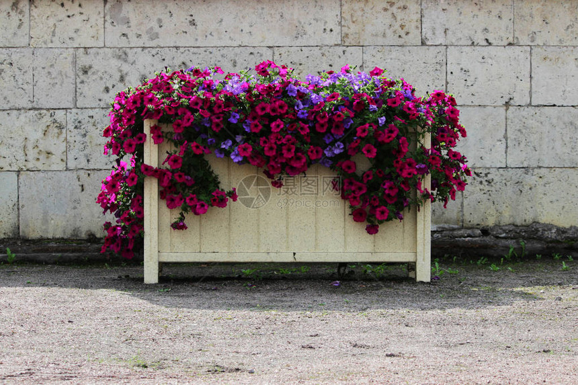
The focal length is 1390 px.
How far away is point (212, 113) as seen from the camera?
913cm

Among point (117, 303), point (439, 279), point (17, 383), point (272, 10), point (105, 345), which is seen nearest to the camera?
point (17, 383)

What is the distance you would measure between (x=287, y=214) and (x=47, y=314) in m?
2.47

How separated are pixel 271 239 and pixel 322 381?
14.4ft

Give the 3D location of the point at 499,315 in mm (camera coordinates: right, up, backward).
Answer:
(1159, -679, -7684)

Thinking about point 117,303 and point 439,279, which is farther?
point 439,279

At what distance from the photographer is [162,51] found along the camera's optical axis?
12.2 metres

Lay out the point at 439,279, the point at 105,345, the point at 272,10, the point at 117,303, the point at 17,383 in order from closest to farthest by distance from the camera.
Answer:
the point at 17,383
the point at 105,345
the point at 117,303
the point at 439,279
the point at 272,10

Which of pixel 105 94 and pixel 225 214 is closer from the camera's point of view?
pixel 225 214

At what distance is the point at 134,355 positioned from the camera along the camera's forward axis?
19.1 ft

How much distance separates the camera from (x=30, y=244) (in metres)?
12.2

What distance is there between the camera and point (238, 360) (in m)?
5.76

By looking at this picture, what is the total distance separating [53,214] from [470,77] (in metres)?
3.86

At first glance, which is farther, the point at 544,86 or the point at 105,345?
the point at 544,86

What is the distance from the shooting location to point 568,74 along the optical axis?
1230 cm

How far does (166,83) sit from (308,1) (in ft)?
10.4

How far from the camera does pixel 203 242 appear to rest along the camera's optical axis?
9.46m

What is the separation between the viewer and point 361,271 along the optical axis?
11.0 metres

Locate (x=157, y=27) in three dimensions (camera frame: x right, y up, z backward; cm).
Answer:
(-115, 144, -1213)

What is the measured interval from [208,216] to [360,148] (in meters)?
1.14

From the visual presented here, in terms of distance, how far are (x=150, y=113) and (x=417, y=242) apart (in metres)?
2.03

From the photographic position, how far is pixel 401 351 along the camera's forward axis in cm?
610

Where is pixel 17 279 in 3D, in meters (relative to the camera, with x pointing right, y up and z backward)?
(-1.99, -0.64, -10.23)
